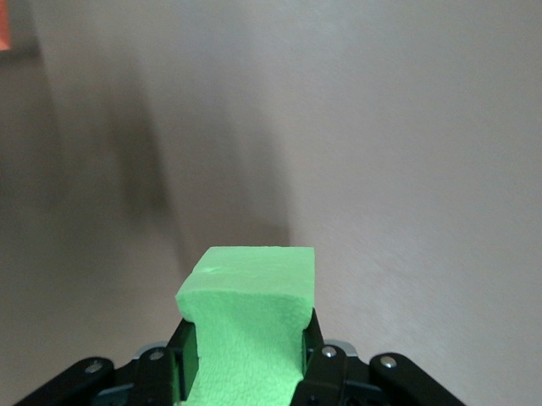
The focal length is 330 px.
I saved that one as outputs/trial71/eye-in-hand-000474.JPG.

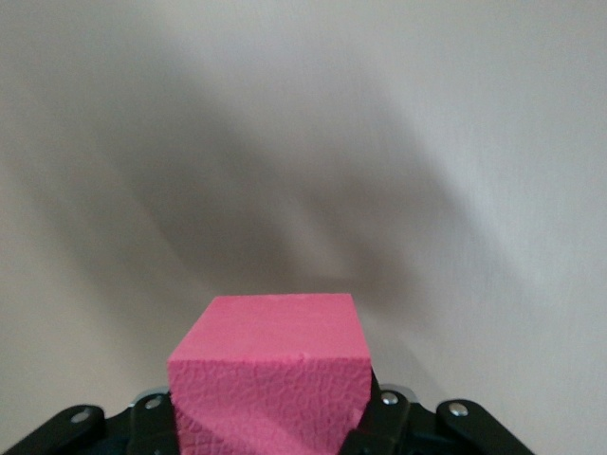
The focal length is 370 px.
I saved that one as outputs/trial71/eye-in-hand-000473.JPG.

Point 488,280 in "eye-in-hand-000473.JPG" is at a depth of 19.3 centimetres.
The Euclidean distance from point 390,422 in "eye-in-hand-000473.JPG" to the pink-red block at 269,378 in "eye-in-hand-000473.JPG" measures 3.5 centimetres.
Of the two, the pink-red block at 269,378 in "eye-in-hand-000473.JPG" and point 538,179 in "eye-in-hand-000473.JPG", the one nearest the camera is the pink-red block at 269,378 in "eye-in-hand-000473.JPG".
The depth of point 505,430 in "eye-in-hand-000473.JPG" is 9.6 centimetres.
